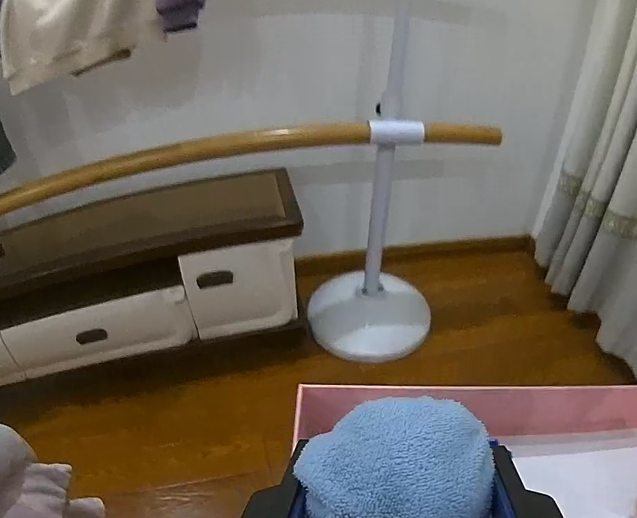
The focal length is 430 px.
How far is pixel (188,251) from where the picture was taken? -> Somewhere near 1.114 m.
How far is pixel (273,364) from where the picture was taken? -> Somewhere near 1.399 m.
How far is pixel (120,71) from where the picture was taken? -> Somewhere near 1.150 m.
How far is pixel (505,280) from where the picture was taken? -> Somewhere near 1.716 m.
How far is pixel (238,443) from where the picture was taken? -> Somewhere near 1.163 m.
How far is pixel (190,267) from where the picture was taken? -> Somewhere near 1.126 m.
